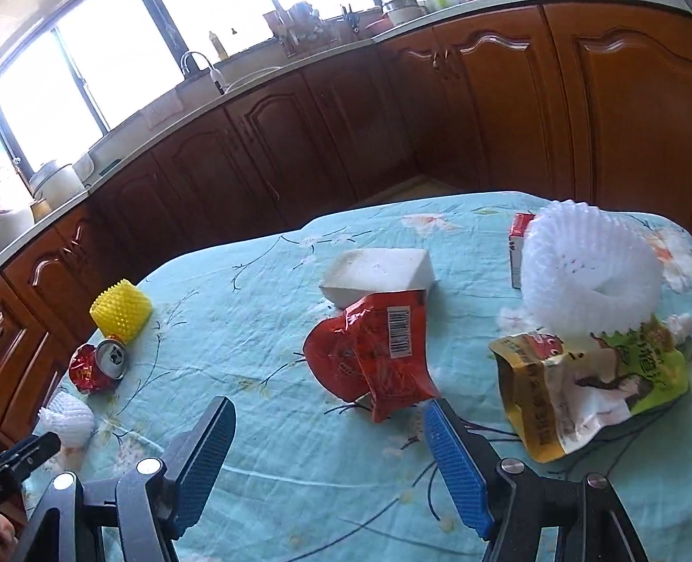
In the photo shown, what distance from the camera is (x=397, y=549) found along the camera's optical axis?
10.9 cm

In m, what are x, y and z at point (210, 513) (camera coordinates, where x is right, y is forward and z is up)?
(-0.084, 0.150, -0.144)

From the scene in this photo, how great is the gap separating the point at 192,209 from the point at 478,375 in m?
1.380

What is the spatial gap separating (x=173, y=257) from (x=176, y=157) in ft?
1.531

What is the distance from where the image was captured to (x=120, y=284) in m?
0.384

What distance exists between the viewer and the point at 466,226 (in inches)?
11.42

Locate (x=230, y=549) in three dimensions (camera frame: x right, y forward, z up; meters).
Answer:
(-0.065, 0.128, -0.152)

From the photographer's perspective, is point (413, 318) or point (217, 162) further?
point (217, 162)

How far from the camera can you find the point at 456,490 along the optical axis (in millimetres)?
76

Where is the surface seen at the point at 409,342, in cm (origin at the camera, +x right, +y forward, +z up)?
(3.6, 17.4, -3.4)

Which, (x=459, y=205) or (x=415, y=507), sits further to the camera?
(x=459, y=205)

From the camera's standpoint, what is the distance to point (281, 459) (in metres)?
0.172

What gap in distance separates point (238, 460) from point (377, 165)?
141.9cm

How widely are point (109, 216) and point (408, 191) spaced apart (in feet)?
4.575

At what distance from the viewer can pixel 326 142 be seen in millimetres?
1308

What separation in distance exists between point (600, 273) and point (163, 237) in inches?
59.81

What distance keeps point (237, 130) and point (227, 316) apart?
3.681 ft

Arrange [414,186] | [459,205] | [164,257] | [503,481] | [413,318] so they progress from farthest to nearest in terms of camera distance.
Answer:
[414,186]
[164,257]
[459,205]
[413,318]
[503,481]

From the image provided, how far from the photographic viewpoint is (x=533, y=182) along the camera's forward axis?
32.33 inches

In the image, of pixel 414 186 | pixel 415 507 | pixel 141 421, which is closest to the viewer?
pixel 415 507

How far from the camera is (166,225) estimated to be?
127.0 centimetres

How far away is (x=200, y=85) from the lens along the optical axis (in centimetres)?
138.4

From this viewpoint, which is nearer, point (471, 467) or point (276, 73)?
point (471, 467)
